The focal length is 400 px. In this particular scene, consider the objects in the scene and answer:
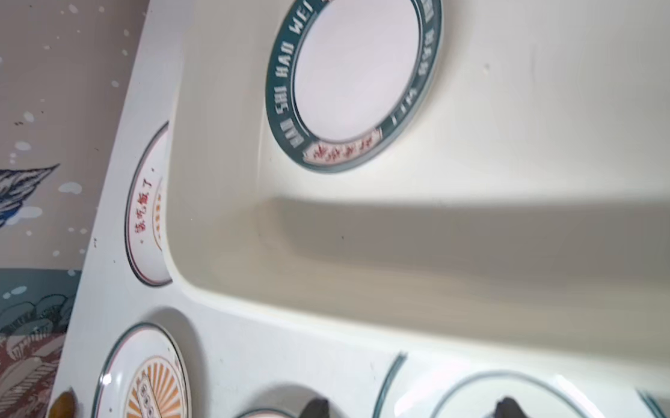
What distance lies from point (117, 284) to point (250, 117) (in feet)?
0.992

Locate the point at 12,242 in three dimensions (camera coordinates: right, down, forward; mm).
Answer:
(-426, 39, 647)

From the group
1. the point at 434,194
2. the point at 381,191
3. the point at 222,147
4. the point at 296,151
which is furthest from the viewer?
the point at 222,147

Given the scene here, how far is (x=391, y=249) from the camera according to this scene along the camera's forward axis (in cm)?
29.5

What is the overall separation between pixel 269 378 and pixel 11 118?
0.519m

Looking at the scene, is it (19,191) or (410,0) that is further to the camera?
(19,191)

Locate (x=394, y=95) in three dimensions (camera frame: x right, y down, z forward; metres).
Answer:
(0.046, -0.080, 0.296)

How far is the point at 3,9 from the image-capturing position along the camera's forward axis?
1.988 ft

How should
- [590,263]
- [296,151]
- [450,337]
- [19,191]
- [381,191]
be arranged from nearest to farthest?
[450,337] → [590,263] → [381,191] → [296,151] → [19,191]

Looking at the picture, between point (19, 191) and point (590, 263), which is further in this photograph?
point (19, 191)

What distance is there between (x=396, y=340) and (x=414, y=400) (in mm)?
111

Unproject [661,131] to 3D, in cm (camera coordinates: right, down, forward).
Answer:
(17.4, -3.9, 18.6)

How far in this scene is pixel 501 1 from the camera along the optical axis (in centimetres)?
25.9

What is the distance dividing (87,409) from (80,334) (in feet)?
0.295

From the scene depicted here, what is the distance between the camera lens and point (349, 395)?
0.308m

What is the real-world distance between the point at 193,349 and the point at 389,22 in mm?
346

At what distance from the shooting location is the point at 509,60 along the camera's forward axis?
0.250 m

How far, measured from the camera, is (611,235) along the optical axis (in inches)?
7.83

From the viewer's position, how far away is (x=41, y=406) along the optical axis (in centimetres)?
69.3

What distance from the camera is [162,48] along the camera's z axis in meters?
0.599

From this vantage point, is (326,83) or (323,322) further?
(326,83)

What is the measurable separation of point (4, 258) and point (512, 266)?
67.9 cm

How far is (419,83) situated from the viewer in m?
0.273
